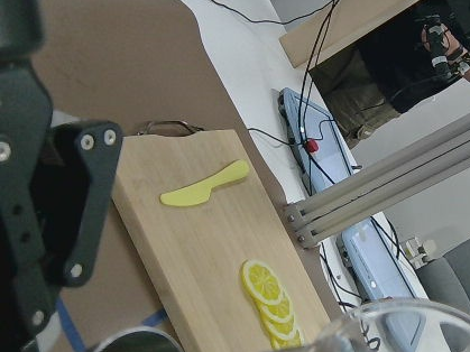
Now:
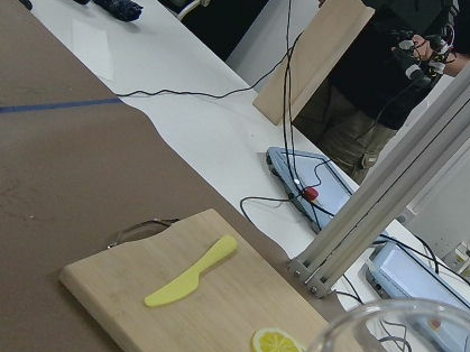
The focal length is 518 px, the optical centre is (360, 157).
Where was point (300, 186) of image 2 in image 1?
[303, 135]
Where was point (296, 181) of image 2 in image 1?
[302, 129]
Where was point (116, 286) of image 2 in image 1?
[139, 174]
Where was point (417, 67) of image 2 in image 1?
[444, 60]
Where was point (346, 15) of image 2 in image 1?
out of view
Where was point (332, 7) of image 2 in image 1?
out of view
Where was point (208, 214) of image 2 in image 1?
[229, 134]
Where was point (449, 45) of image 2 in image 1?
out of view
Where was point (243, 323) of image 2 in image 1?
[238, 248]
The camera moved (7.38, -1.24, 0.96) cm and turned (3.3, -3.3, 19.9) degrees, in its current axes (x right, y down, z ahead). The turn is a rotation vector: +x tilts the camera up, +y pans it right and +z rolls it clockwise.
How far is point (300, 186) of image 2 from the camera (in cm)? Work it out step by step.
In image 1: (303, 135)
Lens distortion: small
With the camera's turn undone = (303, 135) rotated by (-3.3, 3.3, -19.9) degrees = (334, 180)
Disparity in x = 334 - 300 = 34 px
Pixels from centre = 334 - 360 = -26 px
Depth = (focal length * move right - pixels from centre * move ahead) / disparity = (518 * 7.38 - (-26) * 0.96) / 34 = (3822.84 - (-24.96)) / 34 = 3847.8 / 34 = 113.2 cm
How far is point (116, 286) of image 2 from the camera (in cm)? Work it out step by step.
In image 1: (139, 174)
Lens distortion: small
With the camera's turn undone = (139, 174) rotated by (-3.3, 3.3, -19.9) degrees = (195, 271)
Disparity in x = 195 - 116 = 79 px
Pixels from centre = 195 - 360 = -165 px
Depth = (focal length * move right - pixels from centre * move ahead) / disparity = (518 * 7.38 - (-165) * 0.96) / 79 = (3822.84 - (-158.4)) / 79 = 3981.24 / 79 = 50.4 cm
